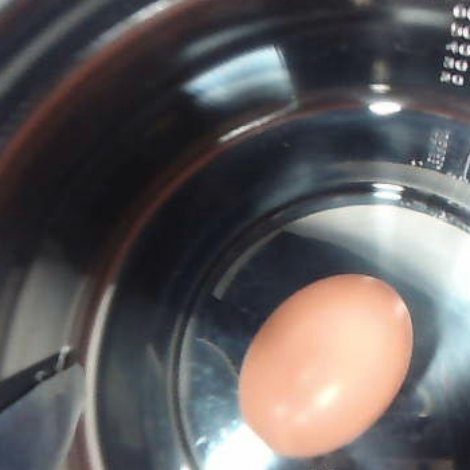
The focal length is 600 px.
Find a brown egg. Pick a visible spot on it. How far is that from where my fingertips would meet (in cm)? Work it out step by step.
Where the fingertips would meet: pixel (294, 364), depth ≈ 13.4 cm
Brown egg: pixel (328, 360), depth ≈ 15.9 cm
Ahead = object depth − fingertip depth = 15.9 − 13.4 = 2.5 cm
Right of the fingertips ≈ 0.9 cm
Down from the fingertips ≈ 0.4 cm
Total distance = √(ahead² + right² + down²) = √(2.5² + 0.9² + 0.4²) = 2.7 cm
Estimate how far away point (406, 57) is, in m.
0.170
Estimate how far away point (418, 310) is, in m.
0.225
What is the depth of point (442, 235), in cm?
22.9
